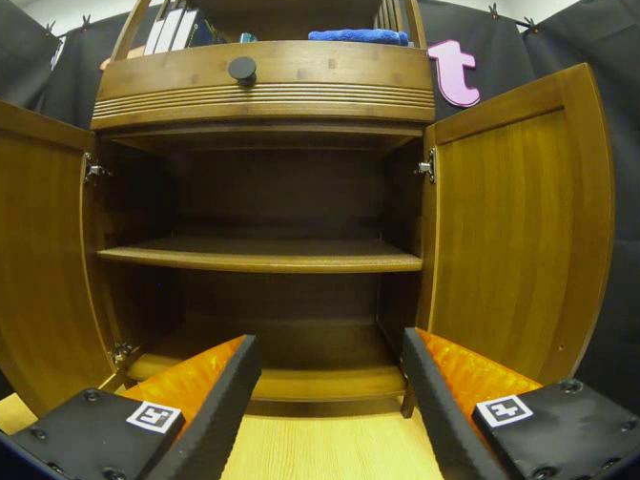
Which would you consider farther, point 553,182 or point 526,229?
point 526,229

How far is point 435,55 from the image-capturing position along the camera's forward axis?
790mm

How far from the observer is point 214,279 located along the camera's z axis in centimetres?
84.2

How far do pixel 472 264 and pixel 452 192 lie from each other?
11.5 centimetres

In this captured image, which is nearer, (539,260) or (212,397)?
(212,397)

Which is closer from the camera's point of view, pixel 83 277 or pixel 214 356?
pixel 214 356

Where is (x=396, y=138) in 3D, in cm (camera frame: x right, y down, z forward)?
(13.2, -19.5, 48.7)

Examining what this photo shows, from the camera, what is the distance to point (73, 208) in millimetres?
373

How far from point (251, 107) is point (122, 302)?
49.9 centimetres

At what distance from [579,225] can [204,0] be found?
1019 millimetres

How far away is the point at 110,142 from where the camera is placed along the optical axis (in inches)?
17.59

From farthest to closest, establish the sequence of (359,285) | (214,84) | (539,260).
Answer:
(359,285) → (214,84) → (539,260)

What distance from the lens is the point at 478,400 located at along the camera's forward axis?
0.082 meters

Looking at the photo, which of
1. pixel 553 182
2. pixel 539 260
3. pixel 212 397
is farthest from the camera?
pixel 539 260

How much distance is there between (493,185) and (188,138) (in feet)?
1.595

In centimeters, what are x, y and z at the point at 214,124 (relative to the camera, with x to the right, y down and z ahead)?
(-16.3, -19.5, 41.3)

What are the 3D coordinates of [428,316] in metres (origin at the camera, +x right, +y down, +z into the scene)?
(0.169, 0.140, 0.448)

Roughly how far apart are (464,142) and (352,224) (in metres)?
0.502

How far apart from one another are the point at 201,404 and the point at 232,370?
1.12 inches

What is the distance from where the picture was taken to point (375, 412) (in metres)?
0.558

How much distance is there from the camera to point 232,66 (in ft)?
1.154

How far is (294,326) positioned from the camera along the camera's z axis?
0.854m

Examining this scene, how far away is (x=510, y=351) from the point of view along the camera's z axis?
0.260m
